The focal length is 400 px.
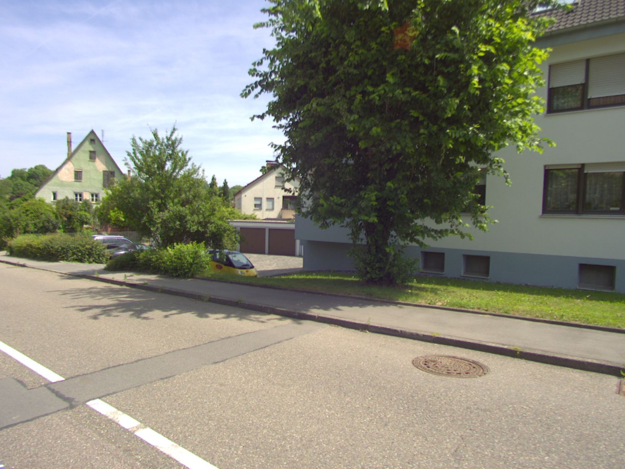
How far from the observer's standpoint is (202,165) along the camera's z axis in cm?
1575

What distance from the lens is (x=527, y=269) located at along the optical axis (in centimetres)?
1170

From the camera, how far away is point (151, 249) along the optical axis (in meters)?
13.1

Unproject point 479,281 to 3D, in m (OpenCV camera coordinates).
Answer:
(4.02, 1.11, 10.17)

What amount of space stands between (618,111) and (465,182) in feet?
17.3

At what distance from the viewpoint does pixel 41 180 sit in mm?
41136

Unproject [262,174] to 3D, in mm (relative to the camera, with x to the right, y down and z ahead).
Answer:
(-6112, -7119, 48711)

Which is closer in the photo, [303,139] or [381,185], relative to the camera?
[381,185]

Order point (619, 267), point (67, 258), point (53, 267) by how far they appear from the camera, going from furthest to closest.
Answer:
point (67, 258) > point (53, 267) > point (619, 267)

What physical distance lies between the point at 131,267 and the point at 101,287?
405cm

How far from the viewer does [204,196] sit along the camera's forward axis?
47.6ft

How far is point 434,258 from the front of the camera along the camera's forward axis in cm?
1340

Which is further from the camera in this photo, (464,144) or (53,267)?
(53,267)

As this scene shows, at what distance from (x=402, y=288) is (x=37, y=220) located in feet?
117

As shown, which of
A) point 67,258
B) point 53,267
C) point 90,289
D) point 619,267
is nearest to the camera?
point 90,289

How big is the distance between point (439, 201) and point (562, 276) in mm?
4633

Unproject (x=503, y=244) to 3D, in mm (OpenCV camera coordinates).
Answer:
(5444, 273, 12022)

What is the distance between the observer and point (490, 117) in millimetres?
7605

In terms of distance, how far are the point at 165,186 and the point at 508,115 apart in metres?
11.0

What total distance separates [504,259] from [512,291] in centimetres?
453

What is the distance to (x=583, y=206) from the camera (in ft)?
36.5

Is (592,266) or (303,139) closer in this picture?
(303,139)

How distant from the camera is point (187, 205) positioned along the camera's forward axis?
43.1 ft
